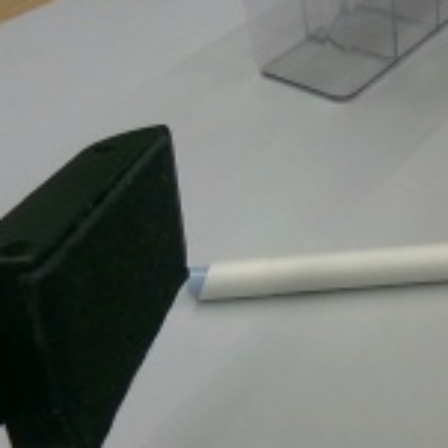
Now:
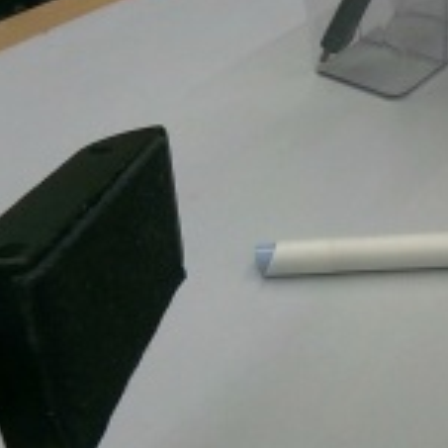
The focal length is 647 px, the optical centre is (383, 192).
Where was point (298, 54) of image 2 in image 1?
[241, 55]
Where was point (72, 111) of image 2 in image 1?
[1, 121]
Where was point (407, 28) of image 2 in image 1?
[354, 26]
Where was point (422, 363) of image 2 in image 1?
[369, 391]
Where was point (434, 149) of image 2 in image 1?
[384, 154]
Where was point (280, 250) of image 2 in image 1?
[217, 272]
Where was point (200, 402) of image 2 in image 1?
[128, 444]
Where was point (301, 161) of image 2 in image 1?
[243, 171]
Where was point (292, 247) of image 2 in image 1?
[229, 268]
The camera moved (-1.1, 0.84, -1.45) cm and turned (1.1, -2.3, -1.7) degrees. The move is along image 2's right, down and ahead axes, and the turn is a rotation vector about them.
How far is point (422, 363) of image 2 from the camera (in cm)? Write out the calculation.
In image 1: (369, 391)
Lens distortion: small
Corrected for the turn = (369, 391) rotated by (-1.1, 2.3, 1.7) degrees = (389, 405)
Disparity in y = 405 - 363 = 42 px
Pixels from centre = 405 - 192 = 213 px
Depth = (focal length × move down - pixels from centre × move ahead) / disparity = (647 × 0.84 - 213 × (-1.45)) / 42 = (543.48 - (-308.85)) / 42 = 852.33 / 42 = 20.3 cm
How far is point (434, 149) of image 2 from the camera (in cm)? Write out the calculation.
In image 1: (384, 154)
Lens distortion: small
Corrected for the turn = (384, 154) rotated by (-1.1, 2.3, 1.7) degrees = (411, 167)
Disparity in x = 411 - 434 = -23 px
Pixels from centre = 411 - 383 = 28 px
Depth = (focal length × move right - pixels from centre × move ahead) / disparity = (647 × (-1.1) - 28 × (-1.45)) / (-23) = (-711.7 - (-40.6)) / (-23) = -671.1 / (-23) = 29.2 cm
